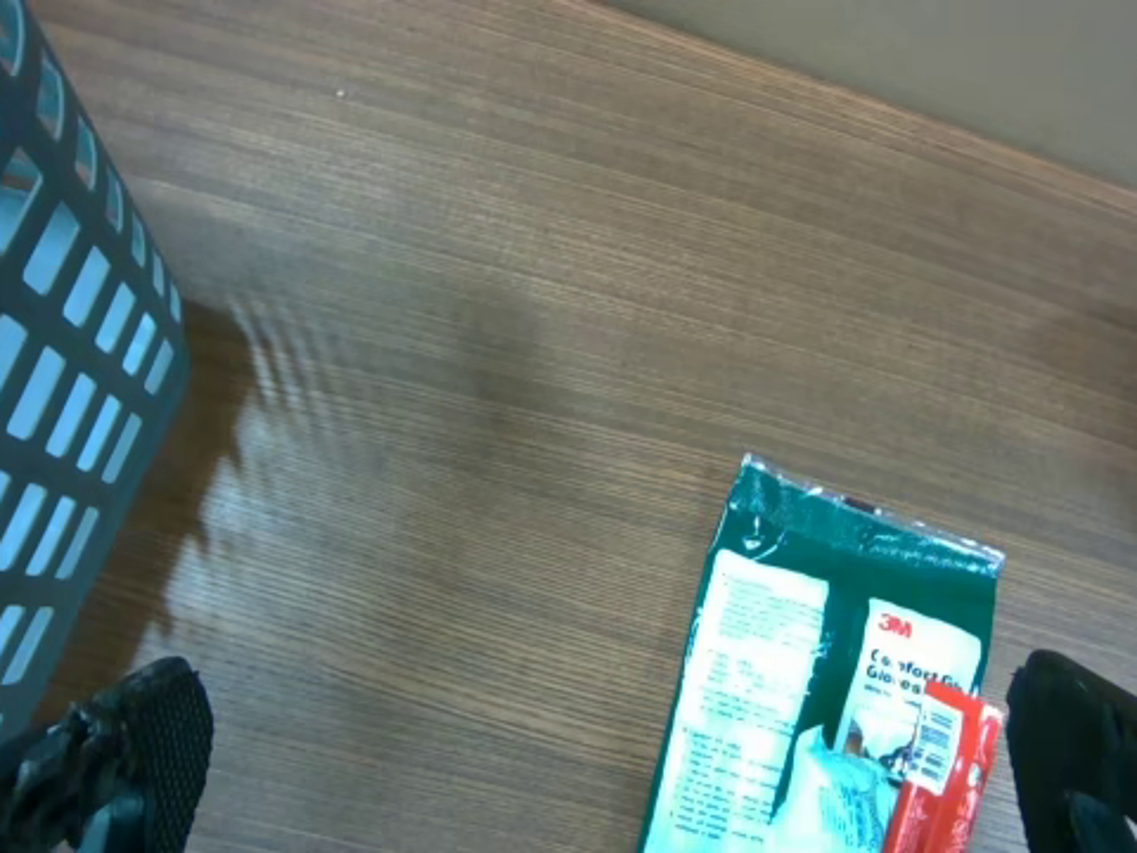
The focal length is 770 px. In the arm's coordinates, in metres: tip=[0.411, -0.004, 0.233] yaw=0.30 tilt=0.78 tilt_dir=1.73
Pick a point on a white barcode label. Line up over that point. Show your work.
White barcode label: at (936, 733)
Spot straight below the gripper: (529, 685)
Offset right in the image ≈ 0.177 m
Offset up in the image ≈ -0.019 m
Image right, in the arm's axes = (cos(yaw), sin(yaw)) = (cos(0.30), sin(0.30)) = (0.955, 0.296)
Image up, in the arm's axes = (-sin(yaw), cos(yaw)) = (-0.296, 0.955)
Move = offset right · image right + offset up · image up = 0.177 · (0.955, 0.296) + (-0.019) · (-0.296, 0.955) = (0.175, 0.034) m
New position = tip + move = (0.411, -0.004) + (0.175, 0.034) = (0.586, 0.030) m
Distance to move = √(0.175² + 0.034²) = 0.178 m
Lined up before moving (within 0.02 m)? 0.178 ≥ 0.02, so no
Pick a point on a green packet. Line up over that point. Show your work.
Green packet: at (842, 607)
Spot straight below the gripper: (529, 685)
Offset right in the image ≈ 0.137 m
Offset up in the image ≈ 0.034 m
Image right, in the arm's axes = (cos(yaw), sin(yaw)) = (cos(0.30), sin(0.30)) = (0.955, 0.296)
Image up, in the arm's axes = (-sin(yaw), cos(yaw)) = (-0.296, 0.955)
Move = offset right · image right + offset up · image up = 0.137 · (0.955, 0.296) + 0.034 · (-0.296, 0.955) = (0.121, 0.073) m
New position = tip + move = (0.411, -0.004) + (0.121, 0.073) = (0.532, 0.069) m
Distance to move = √(0.121² + 0.073²) = 0.141 m
Lined up before moving (within 0.02 m)? 0.141 ≥ 0.02, so no
